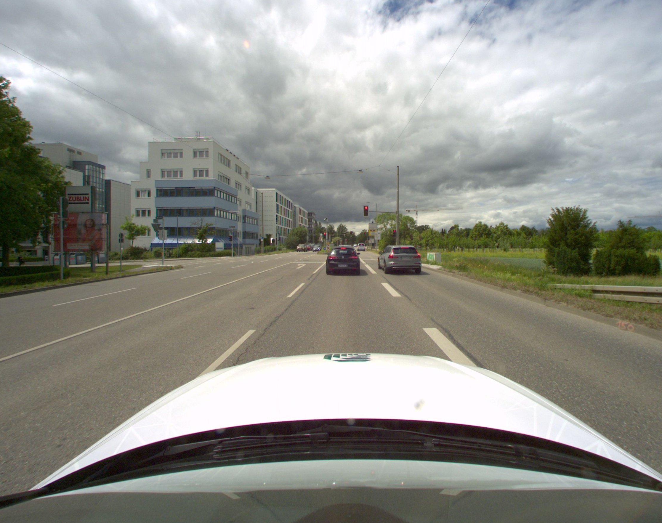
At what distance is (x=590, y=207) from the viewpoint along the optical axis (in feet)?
65.7

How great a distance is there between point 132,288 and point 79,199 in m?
18.2

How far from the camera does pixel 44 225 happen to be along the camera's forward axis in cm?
2583

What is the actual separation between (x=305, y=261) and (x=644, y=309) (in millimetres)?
22228

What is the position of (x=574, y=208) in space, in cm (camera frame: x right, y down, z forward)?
(1849, -398, 2076)

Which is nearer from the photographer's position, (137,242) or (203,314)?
(203,314)

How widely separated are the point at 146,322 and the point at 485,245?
77190 mm

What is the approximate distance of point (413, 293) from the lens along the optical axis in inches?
347

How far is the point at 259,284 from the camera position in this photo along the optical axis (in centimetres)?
1145

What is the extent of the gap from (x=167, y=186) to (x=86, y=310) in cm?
5401

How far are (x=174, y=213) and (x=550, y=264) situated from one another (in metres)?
56.9

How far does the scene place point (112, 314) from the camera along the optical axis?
270 inches

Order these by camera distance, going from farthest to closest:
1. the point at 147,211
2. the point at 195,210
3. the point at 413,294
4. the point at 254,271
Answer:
the point at 147,211
the point at 195,210
the point at 254,271
the point at 413,294

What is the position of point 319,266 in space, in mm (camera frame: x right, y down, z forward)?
(-753, 320, 19872)

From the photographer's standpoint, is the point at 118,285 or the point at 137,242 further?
the point at 137,242

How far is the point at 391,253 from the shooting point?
14126 millimetres

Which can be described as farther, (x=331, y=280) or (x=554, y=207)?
(x=554, y=207)

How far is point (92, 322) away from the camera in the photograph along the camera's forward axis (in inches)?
250

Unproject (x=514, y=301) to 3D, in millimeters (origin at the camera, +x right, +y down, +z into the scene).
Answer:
(4736, 1016, 7241)

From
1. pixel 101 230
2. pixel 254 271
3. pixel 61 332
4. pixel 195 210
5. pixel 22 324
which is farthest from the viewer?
pixel 195 210

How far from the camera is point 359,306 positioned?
285 inches

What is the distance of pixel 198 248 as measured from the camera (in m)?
44.4

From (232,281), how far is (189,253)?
35537 mm
